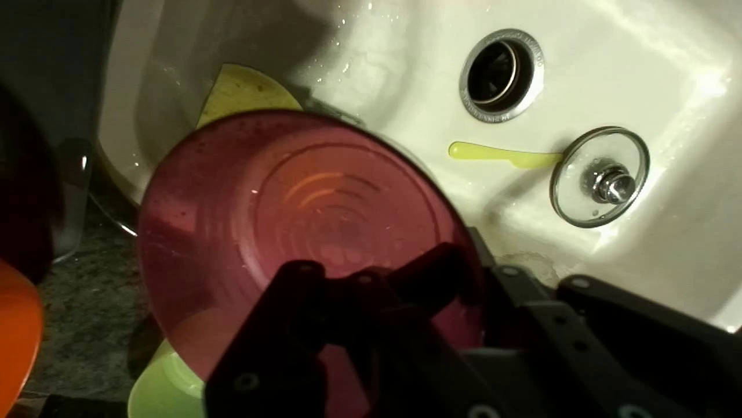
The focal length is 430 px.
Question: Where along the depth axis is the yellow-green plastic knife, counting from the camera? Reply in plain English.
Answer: Looking through the camera, the yellow-green plastic knife is about 54.9 centimeters away.

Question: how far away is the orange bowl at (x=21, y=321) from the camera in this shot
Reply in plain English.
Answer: Measured from the camera, the orange bowl at (x=21, y=321) is 17.7 centimeters away.

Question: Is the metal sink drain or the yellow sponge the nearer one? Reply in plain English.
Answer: In the depth comparison of the metal sink drain and the yellow sponge, the closer one is the yellow sponge.

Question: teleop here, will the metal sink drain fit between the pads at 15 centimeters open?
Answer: Yes.

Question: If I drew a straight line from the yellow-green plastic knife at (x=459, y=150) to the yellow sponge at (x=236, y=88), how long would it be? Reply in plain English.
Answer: Straight-line distance, the yellow-green plastic knife at (x=459, y=150) to the yellow sponge at (x=236, y=88): 32.9 centimeters.

